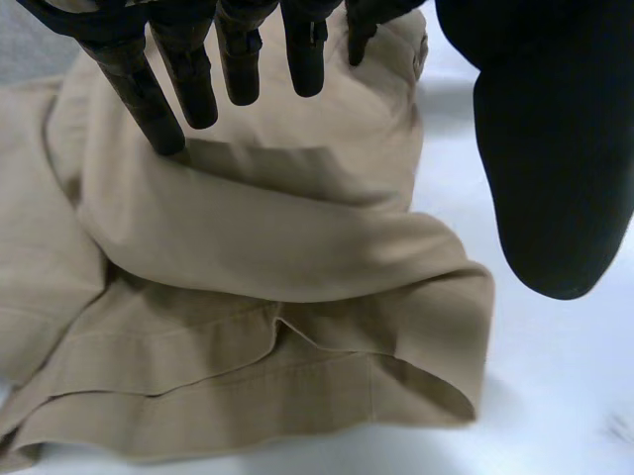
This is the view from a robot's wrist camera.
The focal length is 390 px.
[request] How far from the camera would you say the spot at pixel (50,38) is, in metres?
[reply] About 0.493 m.
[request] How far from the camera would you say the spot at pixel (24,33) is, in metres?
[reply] About 0.486 m.
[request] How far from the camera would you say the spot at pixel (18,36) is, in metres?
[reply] About 0.485 m.
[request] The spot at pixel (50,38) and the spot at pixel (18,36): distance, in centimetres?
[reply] My estimate is 3.4 cm.
